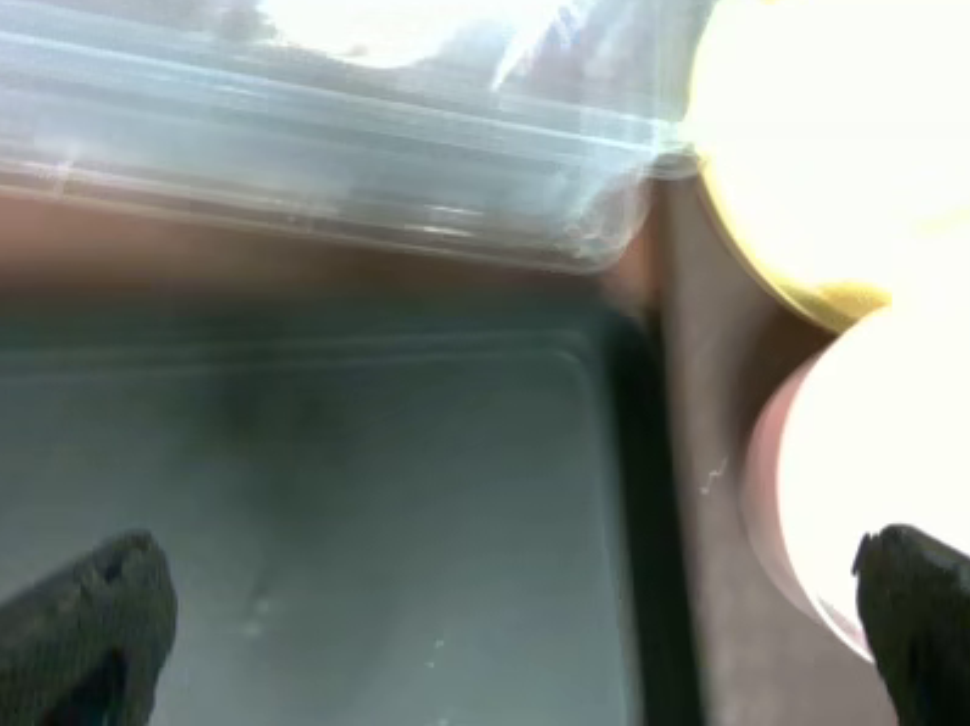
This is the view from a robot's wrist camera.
- quick check: the black tray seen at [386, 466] left or right of the tool tip
Answer in a sentence.
- To line up with the black tray, the gripper must shift left.
- tcp to the black tray along the approach axis, how far
Answer in a sentence.
- Looking down the gripper's axis, the fingertips are behind the black tray by 14.9 cm.
